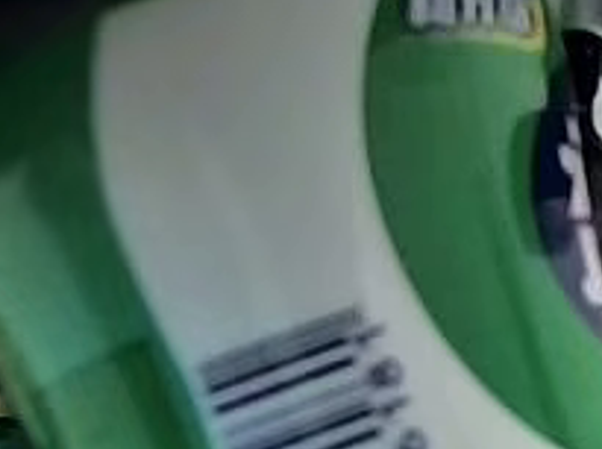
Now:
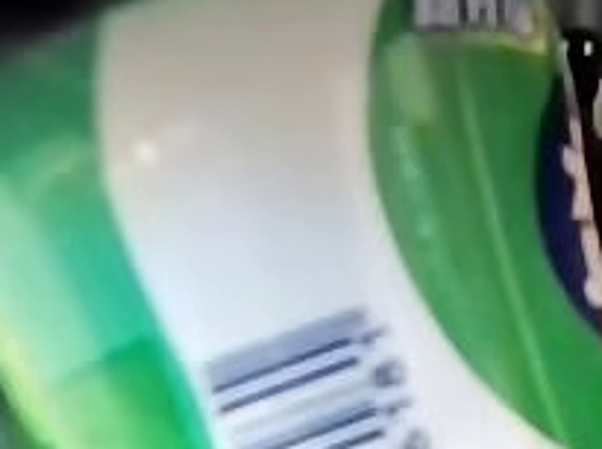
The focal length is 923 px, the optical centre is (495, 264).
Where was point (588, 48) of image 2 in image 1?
on the gripper
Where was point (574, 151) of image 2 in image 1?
on the gripper
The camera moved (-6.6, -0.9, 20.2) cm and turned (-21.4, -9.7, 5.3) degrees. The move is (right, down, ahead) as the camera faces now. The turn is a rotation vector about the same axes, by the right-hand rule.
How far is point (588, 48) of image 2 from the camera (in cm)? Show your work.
In image 1: it moves with the camera, so can't triangulate
Depth ≈ 13.5 cm
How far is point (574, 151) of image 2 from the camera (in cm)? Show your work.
In image 1: it moves with the camera, so can't triangulate
Depth ≈ 7.6 cm
